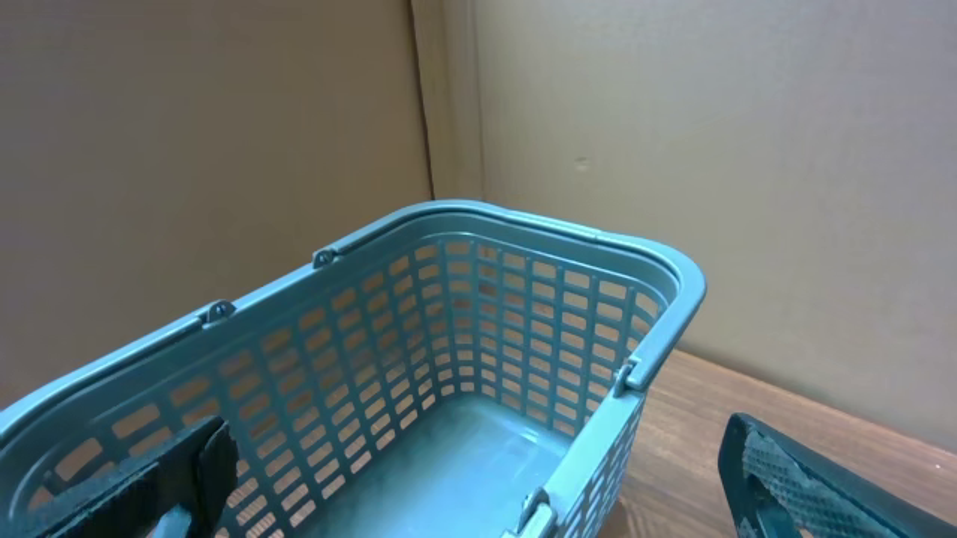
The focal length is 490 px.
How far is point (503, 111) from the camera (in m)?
0.737
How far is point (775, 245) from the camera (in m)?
0.574
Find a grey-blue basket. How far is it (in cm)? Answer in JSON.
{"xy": [423, 375], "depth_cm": 56.6}
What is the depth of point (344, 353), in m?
0.465
